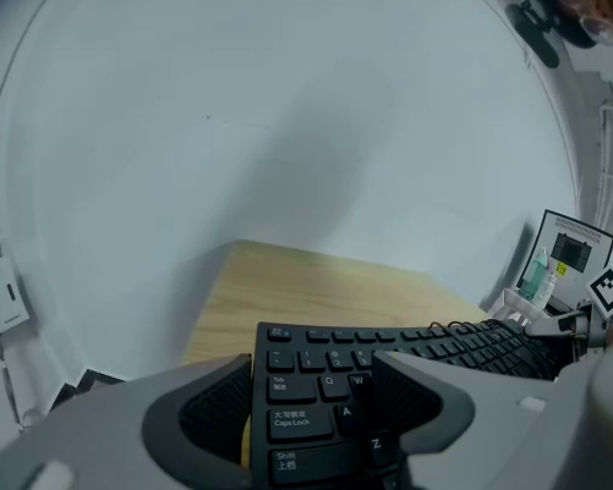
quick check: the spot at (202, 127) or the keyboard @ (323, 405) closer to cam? the keyboard @ (323, 405)
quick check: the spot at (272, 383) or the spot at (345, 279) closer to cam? the spot at (272, 383)
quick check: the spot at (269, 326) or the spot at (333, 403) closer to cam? the spot at (333, 403)
